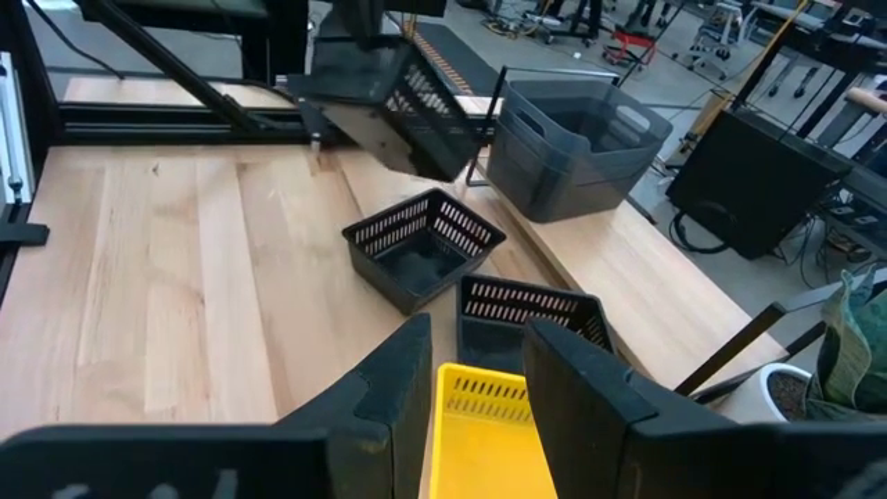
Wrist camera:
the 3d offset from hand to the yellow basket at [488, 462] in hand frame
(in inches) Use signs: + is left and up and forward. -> (-1, -9, +7)
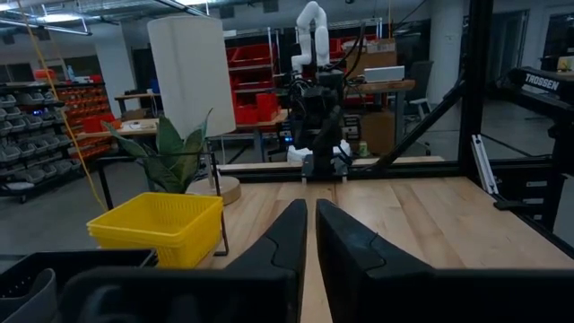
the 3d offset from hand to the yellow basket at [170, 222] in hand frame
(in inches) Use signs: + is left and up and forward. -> (+8, -8, +13)
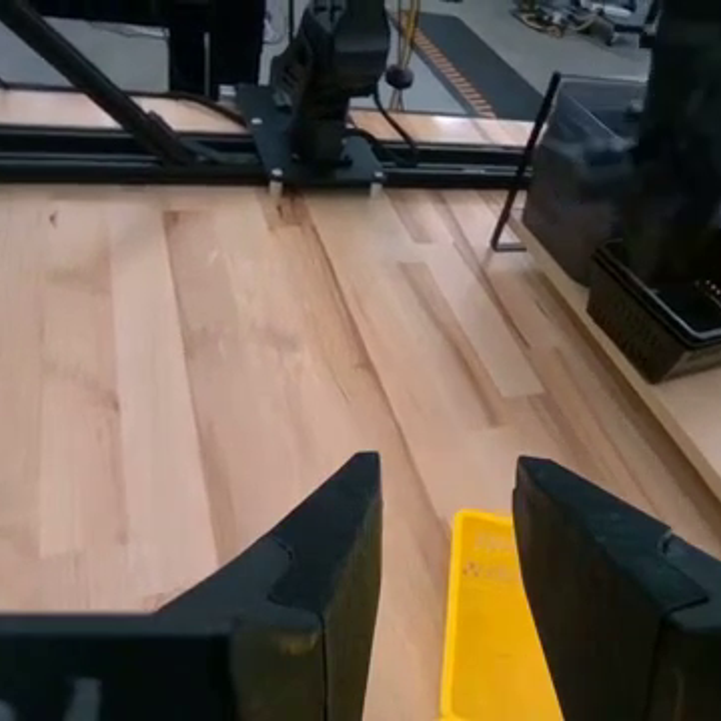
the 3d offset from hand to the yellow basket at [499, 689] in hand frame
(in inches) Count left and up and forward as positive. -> (-2, -9, +7)
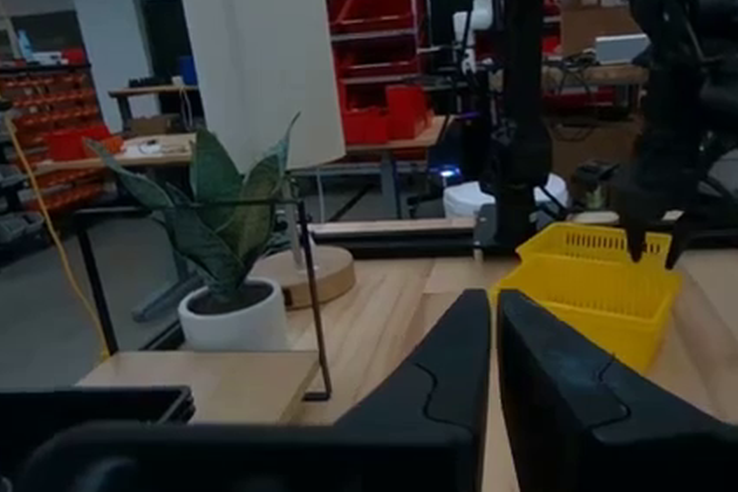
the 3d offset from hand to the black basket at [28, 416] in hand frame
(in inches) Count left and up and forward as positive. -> (+10, -7, +7)
